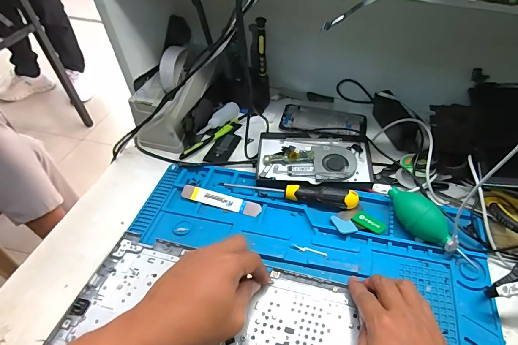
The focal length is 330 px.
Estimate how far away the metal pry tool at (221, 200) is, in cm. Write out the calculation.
Edge pixels: (182, 190), (260, 212)
Actual size across the view ≈ 11.8 cm
Apparent size = √((260 − 182)² + (212 − 190)²) = 81 px
Depth = focal length × actual size ÷ apparent size = 330 × 11.8 ÷ 81 = 48.1 cm
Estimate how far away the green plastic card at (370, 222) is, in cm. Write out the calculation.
Edge pixels: (354, 214), (384, 231)
Actual size across the view ≈ 4.8 cm
Apparent size = √((384 − 354)² + (231 − 214)²) = 34 px
Depth = focal length × actual size ÷ apparent size = 330 × 4.8 ÷ 34 = 46.6 cm
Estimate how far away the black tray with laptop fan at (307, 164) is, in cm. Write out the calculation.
Edge pixels: (257, 159), (372, 164)
Actual size across the view ≈ 18.5 cm
Apparent size = √((372 − 257)² + (164 − 159)²) = 115 px
Depth = focal length × actual size ÷ apparent size = 330 × 18.5 ÷ 115 = 53.1 cm
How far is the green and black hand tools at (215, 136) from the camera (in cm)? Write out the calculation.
Edge pixels: (183, 151), (245, 117)
Actual size across the view ≈ 12.1 cm
Apparent size = √((245 − 183)² + (151 − 117)²) = 71 px
Depth = focal length × actual size ÷ apparent size = 330 × 12.1 ÷ 71 = 56.2 cm
